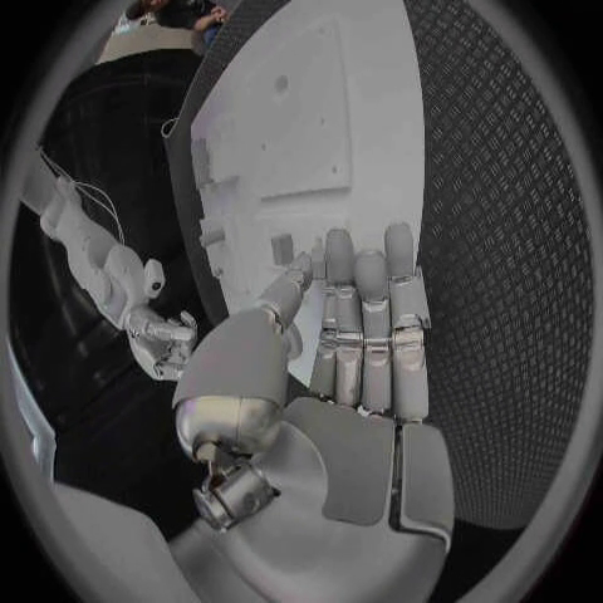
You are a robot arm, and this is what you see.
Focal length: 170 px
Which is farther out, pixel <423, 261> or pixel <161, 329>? Pixel <161, 329>.
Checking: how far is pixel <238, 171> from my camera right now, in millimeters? Around 178 mm.
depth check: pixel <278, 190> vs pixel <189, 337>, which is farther Pixel <189, 337>.
